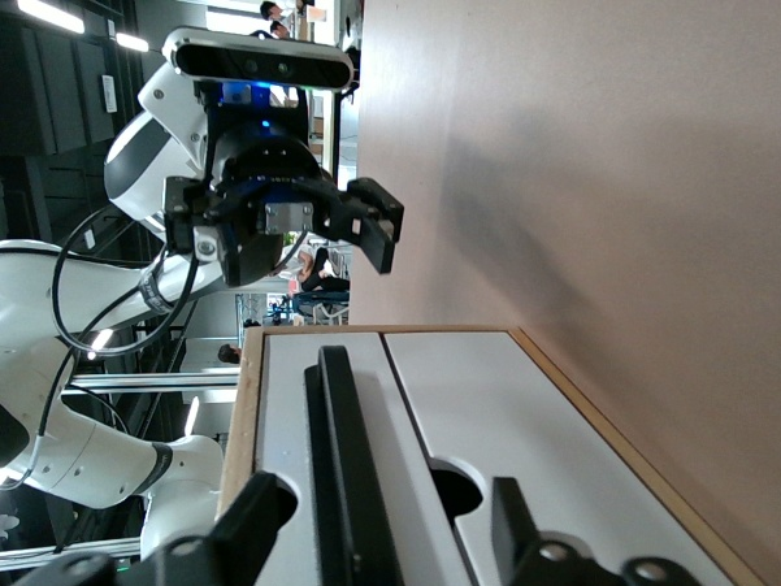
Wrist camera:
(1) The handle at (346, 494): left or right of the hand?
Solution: left
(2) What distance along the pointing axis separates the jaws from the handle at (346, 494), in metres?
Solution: 0.007 metres
